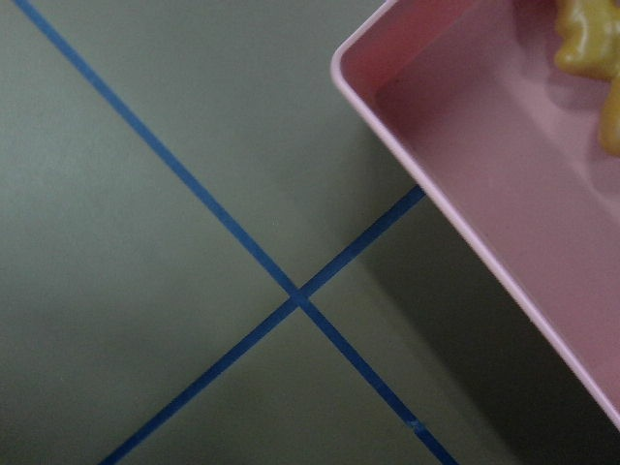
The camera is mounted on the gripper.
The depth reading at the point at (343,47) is 222 mm.
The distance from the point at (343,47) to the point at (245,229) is 172 mm.
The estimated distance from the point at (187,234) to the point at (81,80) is 151 mm.
